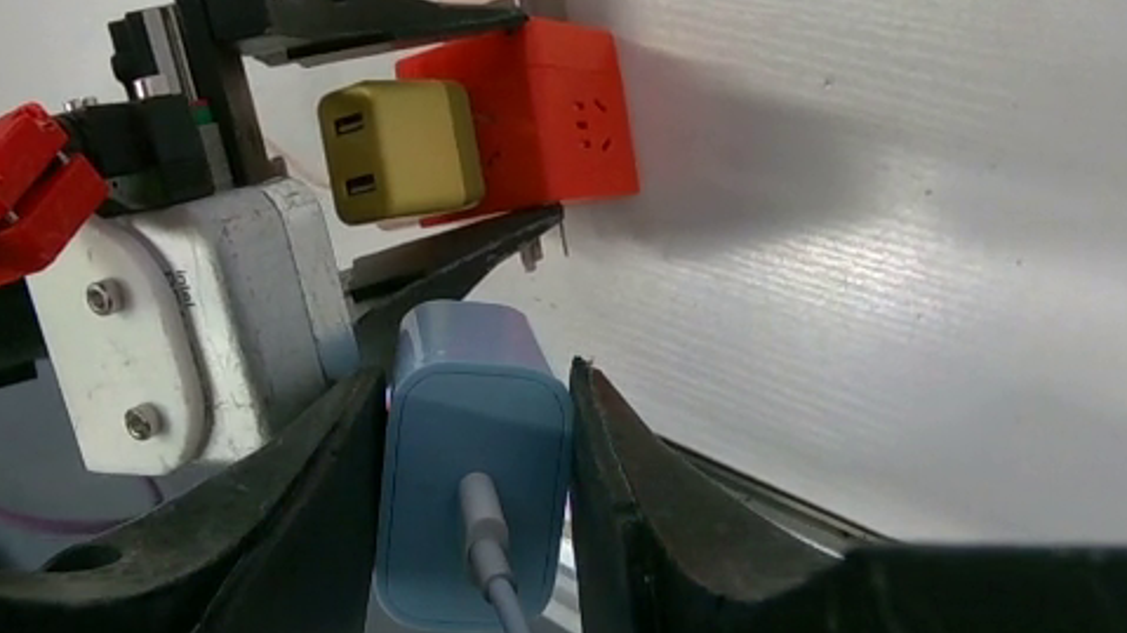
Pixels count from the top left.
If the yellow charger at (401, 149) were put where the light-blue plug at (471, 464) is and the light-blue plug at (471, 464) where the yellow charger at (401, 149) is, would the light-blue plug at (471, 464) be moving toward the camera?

No

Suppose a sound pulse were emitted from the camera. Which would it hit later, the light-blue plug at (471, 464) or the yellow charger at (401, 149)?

The yellow charger

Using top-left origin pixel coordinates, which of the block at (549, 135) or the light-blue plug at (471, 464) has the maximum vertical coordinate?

The light-blue plug

